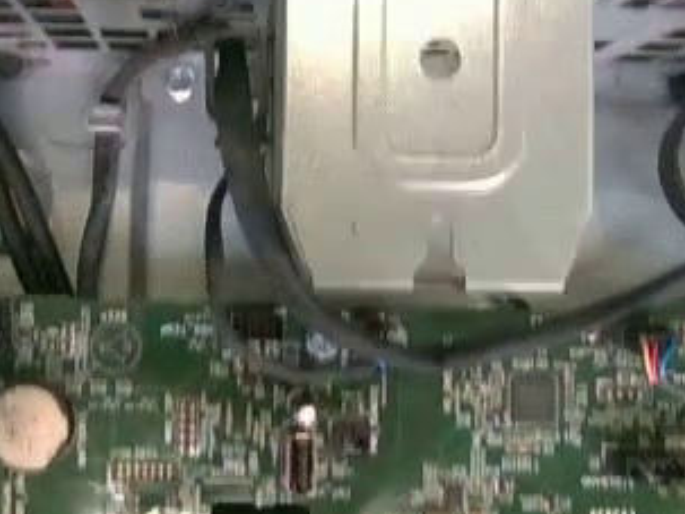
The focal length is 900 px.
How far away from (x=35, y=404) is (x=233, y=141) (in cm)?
9.6

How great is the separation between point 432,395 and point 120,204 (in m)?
0.092

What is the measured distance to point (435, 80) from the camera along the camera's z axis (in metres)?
0.141

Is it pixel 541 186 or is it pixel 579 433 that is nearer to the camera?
pixel 541 186

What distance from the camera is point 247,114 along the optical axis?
15.2cm

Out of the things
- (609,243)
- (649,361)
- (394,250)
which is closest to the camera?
(394,250)

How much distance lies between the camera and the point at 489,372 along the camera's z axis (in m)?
0.229

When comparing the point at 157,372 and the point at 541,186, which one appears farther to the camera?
the point at 157,372

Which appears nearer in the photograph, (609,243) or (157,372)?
(157,372)

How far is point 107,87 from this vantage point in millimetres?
224

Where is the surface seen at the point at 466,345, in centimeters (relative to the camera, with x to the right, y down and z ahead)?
(2.8, 2.0, 21.7)

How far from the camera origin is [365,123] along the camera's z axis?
140mm

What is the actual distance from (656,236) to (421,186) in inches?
4.99

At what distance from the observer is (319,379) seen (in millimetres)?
223

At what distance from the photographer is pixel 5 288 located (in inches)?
9.00

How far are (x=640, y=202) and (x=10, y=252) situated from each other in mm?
164

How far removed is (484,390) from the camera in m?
0.229

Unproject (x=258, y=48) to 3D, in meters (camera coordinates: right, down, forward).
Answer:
(-0.015, -0.037, 0.159)

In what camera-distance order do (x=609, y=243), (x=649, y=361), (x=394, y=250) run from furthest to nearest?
(x=609, y=243), (x=649, y=361), (x=394, y=250)

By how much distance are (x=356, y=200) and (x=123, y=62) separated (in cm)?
11.4

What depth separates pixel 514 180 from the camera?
0.143 meters

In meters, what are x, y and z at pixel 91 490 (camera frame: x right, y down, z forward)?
(-0.061, 0.057, 0.216)
